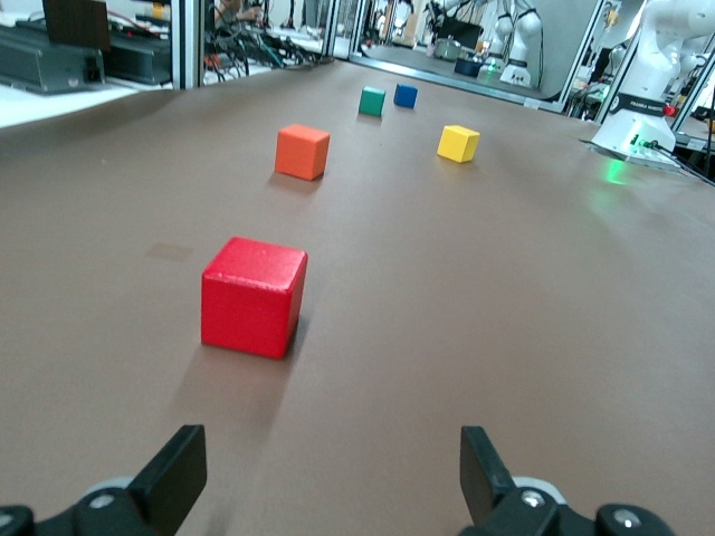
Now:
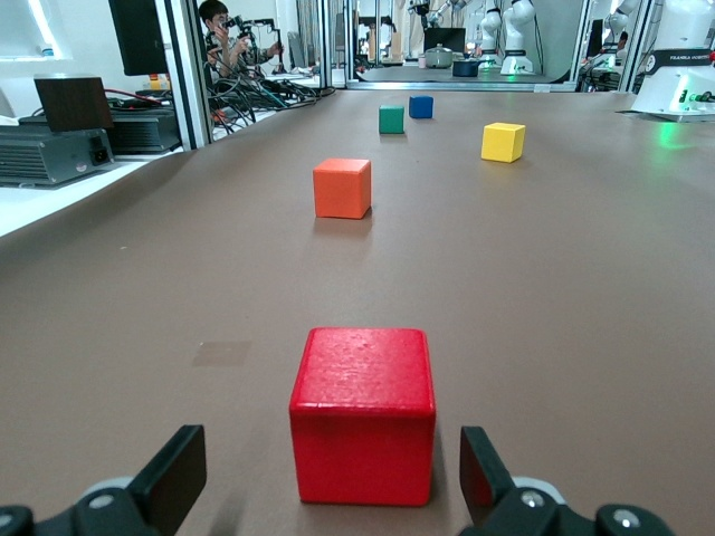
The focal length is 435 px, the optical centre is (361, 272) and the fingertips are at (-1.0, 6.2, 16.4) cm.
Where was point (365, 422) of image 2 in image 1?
[247, 292]
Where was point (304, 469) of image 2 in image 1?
[206, 318]
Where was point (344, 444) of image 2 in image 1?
[233, 305]
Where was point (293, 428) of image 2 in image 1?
[202, 287]
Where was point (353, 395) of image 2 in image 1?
[244, 275]
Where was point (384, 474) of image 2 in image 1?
[256, 330]
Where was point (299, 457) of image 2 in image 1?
[204, 309]
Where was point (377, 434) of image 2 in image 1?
[253, 301]
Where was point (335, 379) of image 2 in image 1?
[237, 265]
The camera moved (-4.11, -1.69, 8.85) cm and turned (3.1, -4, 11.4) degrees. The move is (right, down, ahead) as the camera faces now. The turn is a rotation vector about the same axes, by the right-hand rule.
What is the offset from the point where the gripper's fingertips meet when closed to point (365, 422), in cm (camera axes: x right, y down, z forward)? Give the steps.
Same point in image 1: (247, 292)
Lens distortion: small
With the camera's turn undone = (247, 292) rotated by (-3.1, 4, -11.4) degrees = (287, 334)
Disparity in y = 334 - 422 = -88 px
Pixels from centre = 334 - 272 = 62 px
Depth = (focal length · move down - pixels from centre · move ahead) / disparity = (435 · (-1.69) - 62 · 8.85) / (-88) = (-735.15 - 548.7) / (-88) = -1283.85 / (-88) = 14.6 cm
Right of the camera = (x - centre x) · depth / focal length = (365 - 361) · 14.6 / 435 = 0.1 cm
Down from the camera = (y - centre y) · depth / focal length = (422 - 272) · 14.6 / 435 = 5.0 cm
Offset = (right, down, depth) - fingertips = (0.1, 5.0, 14.6) - (-1.0, 6.2, 16.4) = (1.1, -1.2, -1.8) cm
Between the fingers? maybe
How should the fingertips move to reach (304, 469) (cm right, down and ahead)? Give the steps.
Same point in image 1: (206, 318)
Lens distortion: small
With the camera's turn undone = (206, 318) rotated by (-3.1, 4, -11.4) degrees = (252, 367)
Disparity in y = 367 - 469 = -102 px
Pixels from centre = 367 - 272 = 95 px
Depth = (focal length · move down - pixels from centre · move ahead) / disparity = (435 · (-1.69) - 95 · 8.85) / (-102) = (-735.15 - 840.75) / (-102) = -1575.9 / (-102) = 15.5 cm
Right of the camera = (x - centre x) · depth / focal length = (304 - 361) · 15.5 / 435 = -2.0 cm
Down from the camera = (y - centre y) · depth / focal length = (469 - 272) · 15.5 / 435 = 7.0 cm
Offset = (right, down, depth) - fingertips = (-2.0, 7.0, 15.5) - (-1.0, 6.2, 16.4) = (-1.0, 0.8, -0.9) cm
Between the fingers? yes
